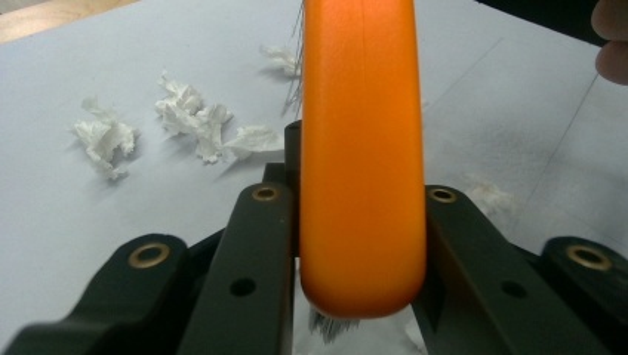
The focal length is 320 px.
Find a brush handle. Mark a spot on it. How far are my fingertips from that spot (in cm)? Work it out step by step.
Where the fingertips would meet: pixel (328, 163), depth ≈ 10.8 cm
Brush handle: pixel (363, 197), depth ≈ 7.1 cm
Forward = object depth - fingertip depth = 7.1 - 10.8 = -3.7 cm
Right of the fingertips ≈ 0.6 cm
Down from the fingertips ≈ 0.9 cm
Total distance = sqrt(forward^2 + right^2 + down^2) = sqrt((-3.7)^2 + 0.6^2 + 0.9^2) = 3.9 cm
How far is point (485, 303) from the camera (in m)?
0.052
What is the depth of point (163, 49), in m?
0.279
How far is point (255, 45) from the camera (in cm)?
29.4
